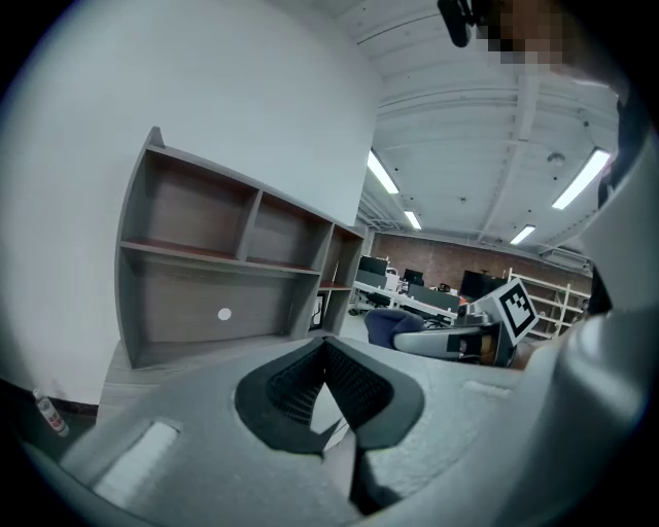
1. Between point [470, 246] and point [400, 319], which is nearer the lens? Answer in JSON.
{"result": "point [400, 319]"}
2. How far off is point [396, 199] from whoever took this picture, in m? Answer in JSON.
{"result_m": 3.43}
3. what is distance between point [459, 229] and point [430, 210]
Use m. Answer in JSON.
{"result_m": 1.40}
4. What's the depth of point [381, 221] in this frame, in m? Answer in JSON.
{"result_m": 4.90}
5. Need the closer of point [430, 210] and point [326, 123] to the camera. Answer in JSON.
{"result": "point [326, 123]"}
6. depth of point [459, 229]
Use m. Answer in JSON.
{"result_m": 3.91}
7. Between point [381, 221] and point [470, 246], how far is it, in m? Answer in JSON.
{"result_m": 3.16}
